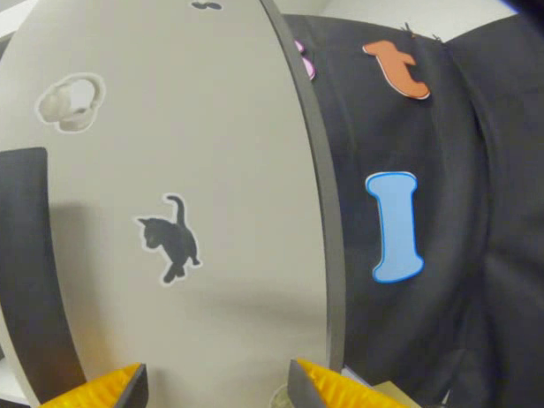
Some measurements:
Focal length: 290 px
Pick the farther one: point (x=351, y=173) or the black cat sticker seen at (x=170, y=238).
point (x=351, y=173)
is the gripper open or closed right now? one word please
open
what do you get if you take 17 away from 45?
you get 28
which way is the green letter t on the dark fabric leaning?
the letter t on the dark fabric is actually orange, not green.
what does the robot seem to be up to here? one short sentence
it's facing a pale panel with stickers on it, but the exact task isn't clear.
